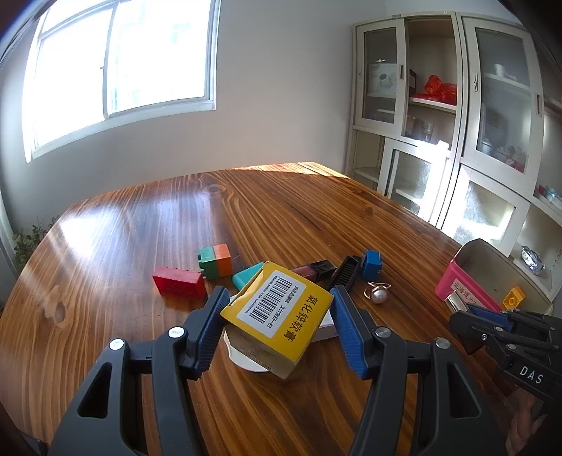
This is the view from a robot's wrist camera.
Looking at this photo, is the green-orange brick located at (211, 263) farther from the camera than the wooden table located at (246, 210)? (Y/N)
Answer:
N.
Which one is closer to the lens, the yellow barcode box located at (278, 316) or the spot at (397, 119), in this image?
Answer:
yellow barcode box located at (278, 316)
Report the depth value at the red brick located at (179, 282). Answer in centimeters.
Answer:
22.7
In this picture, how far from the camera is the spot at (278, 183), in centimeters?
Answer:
59.5
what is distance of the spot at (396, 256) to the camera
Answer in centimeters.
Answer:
32.6
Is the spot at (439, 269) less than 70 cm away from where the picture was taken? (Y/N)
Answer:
Y.
